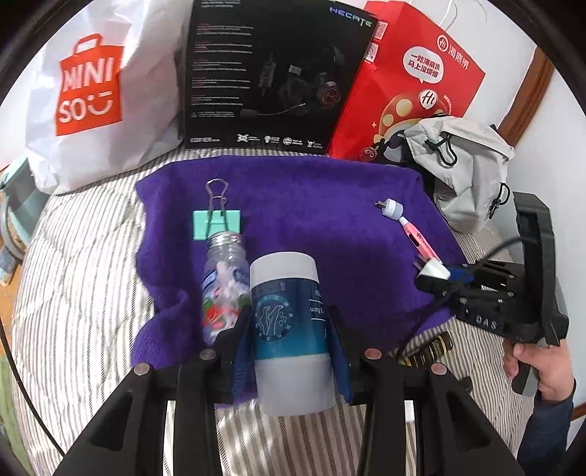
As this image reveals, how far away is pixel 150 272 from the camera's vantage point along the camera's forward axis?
132 millimetres

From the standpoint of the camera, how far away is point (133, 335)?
0.456 ft

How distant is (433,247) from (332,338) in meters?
0.25

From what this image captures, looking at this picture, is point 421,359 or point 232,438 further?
point 421,359

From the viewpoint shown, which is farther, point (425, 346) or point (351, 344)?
point (425, 346)

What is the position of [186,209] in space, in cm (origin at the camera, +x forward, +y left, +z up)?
(19.4, 9.7, 4.2)

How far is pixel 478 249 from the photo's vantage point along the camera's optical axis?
30.7 centimetres

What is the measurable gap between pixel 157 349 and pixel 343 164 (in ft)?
0.87

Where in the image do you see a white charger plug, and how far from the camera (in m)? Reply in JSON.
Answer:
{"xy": [433, 268], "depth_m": 0.205}

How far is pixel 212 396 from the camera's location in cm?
6.3

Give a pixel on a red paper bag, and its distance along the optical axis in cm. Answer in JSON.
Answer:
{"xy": [410, 80], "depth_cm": 19.8}

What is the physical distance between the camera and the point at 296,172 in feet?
0.80

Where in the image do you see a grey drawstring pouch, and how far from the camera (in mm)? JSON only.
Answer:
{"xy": [464, 164], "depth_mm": 230}

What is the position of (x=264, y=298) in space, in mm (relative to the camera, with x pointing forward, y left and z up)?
(98, 11, -20)

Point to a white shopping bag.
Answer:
(88,95)

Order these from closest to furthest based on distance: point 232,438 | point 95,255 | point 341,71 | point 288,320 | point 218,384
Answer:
point 218,384, point 288,320, point 232,438, point 95,255, point 341,71

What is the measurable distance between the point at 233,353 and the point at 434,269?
21.9cm

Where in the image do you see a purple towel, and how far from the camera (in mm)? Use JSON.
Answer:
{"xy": [311, 205], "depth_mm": 245}

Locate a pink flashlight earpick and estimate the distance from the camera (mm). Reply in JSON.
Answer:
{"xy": [417, 237], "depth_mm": 246}

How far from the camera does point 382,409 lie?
0.165ft

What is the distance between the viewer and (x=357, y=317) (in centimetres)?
18.6

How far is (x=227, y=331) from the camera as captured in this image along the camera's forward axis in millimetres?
92
